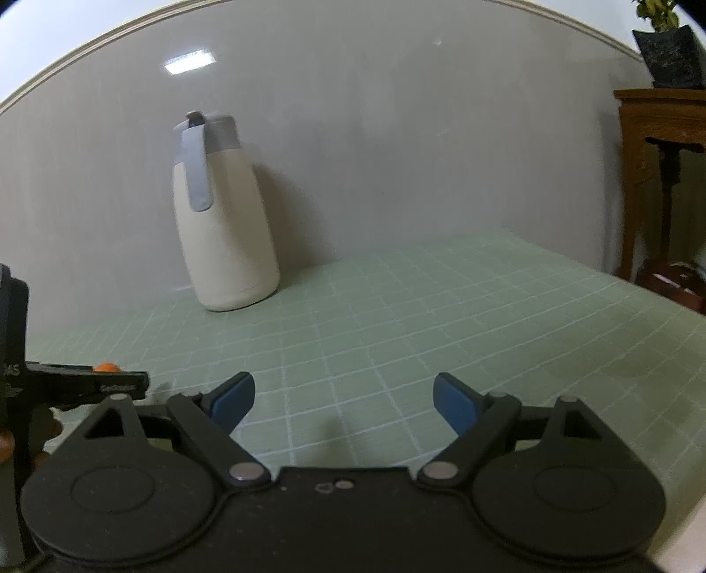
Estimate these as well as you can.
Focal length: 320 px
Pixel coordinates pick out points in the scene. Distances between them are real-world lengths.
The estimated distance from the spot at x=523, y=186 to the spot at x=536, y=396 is 0.537 m.
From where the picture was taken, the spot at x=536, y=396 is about 0.186 m away.
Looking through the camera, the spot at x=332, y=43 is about 0.428 m away.
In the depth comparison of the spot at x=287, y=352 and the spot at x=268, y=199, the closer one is the spot at x=287, y=352.
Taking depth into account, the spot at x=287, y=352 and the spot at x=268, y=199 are 0.298 m apart.
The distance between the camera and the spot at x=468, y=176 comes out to 0.544 m.
